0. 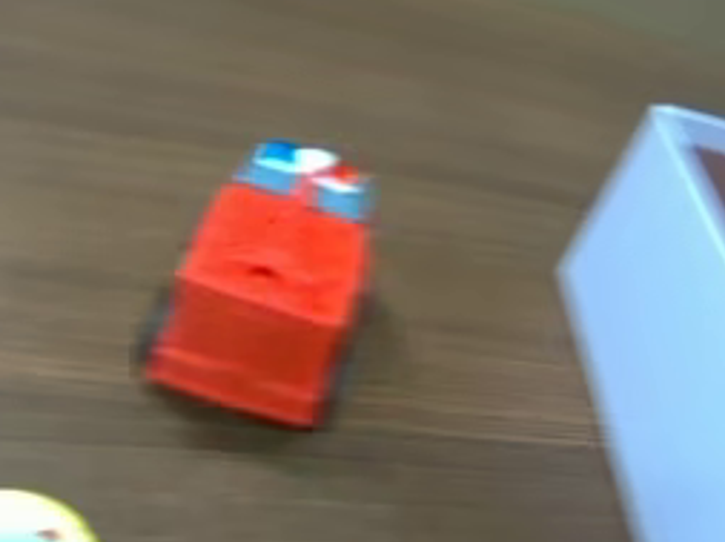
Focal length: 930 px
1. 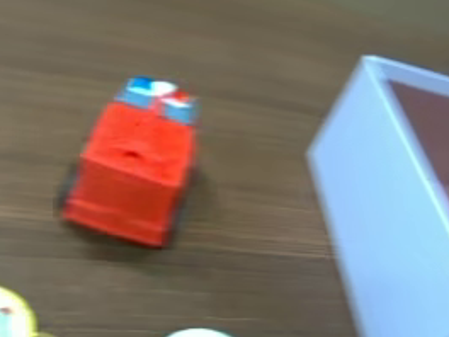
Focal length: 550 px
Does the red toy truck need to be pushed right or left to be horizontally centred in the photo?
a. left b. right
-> b. right
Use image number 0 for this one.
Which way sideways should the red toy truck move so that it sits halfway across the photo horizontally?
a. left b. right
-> b. right
